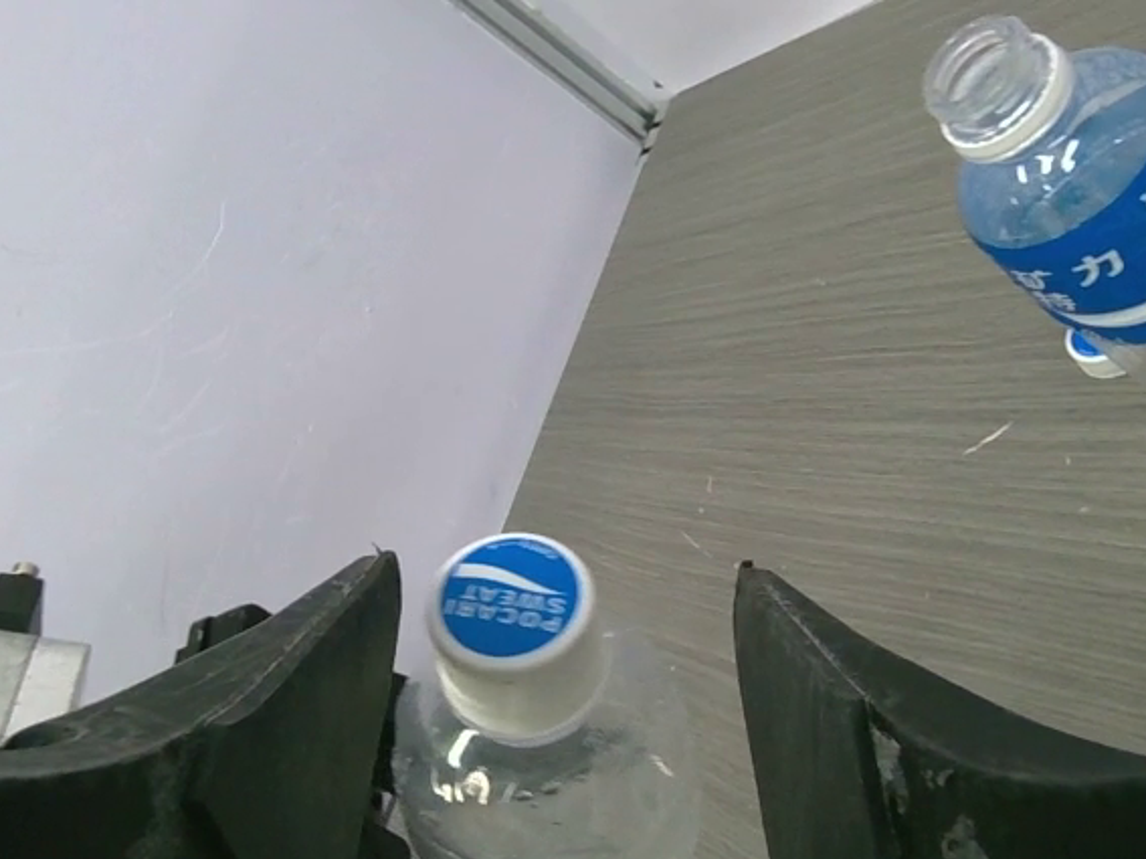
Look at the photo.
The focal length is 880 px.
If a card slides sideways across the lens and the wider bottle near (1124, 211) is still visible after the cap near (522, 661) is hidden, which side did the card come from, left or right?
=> Left
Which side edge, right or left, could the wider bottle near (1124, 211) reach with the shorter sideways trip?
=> Right
